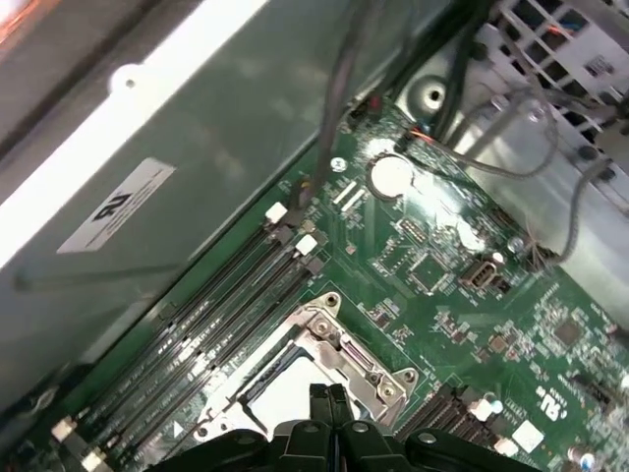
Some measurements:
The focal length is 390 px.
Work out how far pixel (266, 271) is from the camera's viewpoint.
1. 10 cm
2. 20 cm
2. 20 cm
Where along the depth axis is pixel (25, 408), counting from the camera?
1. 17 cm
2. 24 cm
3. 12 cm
1. 17 cm
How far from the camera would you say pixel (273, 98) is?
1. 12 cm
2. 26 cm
1. 12 cm
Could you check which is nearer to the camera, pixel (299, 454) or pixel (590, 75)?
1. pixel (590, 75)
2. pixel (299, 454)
2. pixel (299, 454)
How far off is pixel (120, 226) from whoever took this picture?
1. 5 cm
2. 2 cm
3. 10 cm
3. 10 cm
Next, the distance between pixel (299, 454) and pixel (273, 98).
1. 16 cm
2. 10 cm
2. 10 cm
